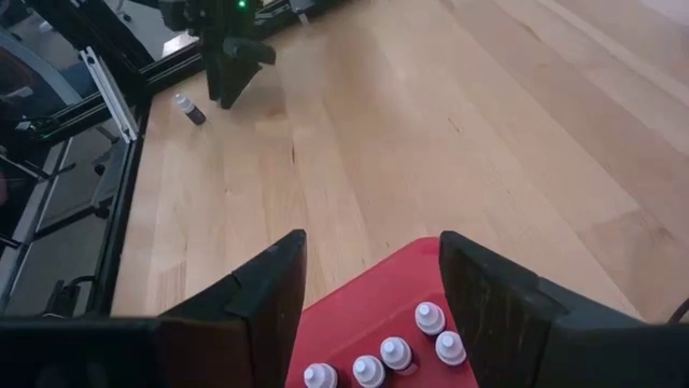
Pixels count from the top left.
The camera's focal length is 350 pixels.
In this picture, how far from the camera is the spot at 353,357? Depth: 24.4 cm.
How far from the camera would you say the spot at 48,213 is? About 215.6 cm from the camera.
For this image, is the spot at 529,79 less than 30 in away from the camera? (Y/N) Y
